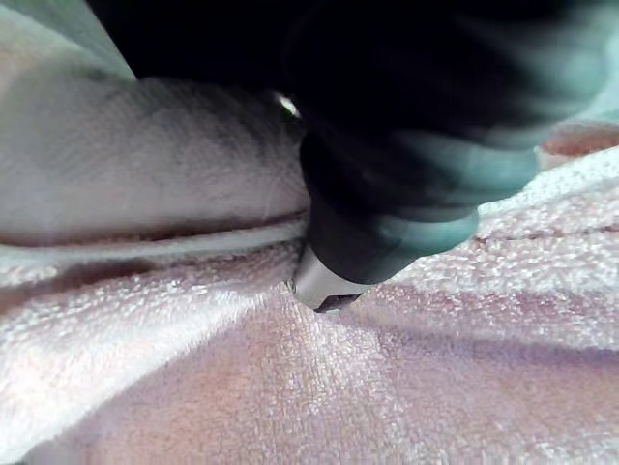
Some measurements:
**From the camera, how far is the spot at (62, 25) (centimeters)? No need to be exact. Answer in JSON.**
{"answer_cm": 13}

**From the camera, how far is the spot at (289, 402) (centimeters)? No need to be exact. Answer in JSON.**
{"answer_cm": 11}

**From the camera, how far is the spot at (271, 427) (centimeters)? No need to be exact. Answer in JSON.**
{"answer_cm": 11}

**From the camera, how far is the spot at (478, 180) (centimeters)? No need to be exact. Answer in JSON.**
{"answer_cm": 6}

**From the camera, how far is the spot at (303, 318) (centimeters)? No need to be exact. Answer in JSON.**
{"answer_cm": 12}

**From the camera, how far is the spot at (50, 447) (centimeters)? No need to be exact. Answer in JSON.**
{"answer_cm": 12}

